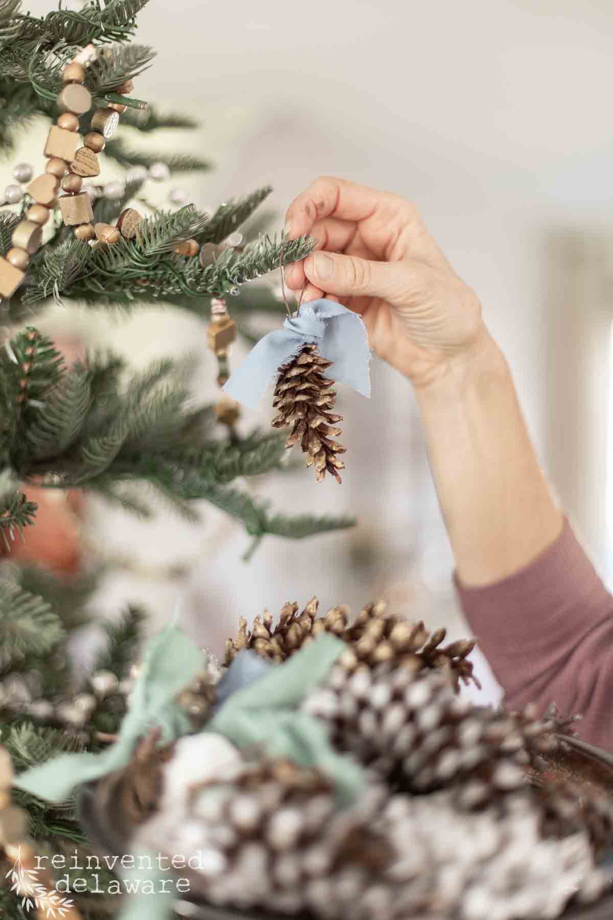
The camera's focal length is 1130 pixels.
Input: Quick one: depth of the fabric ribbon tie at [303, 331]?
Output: About 76.2 cm.
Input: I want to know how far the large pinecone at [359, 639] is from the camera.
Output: About 62.1 cm.
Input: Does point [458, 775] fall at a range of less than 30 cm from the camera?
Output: Nope.
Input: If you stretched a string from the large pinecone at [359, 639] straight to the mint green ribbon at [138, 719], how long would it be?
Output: About 13.4 cm.
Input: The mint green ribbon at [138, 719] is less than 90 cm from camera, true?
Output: Yep.
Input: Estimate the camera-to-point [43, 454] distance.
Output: About 76.0 cm.
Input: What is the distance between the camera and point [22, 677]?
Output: About 78.6 cm.
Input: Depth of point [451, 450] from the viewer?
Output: About 105.2 cm.
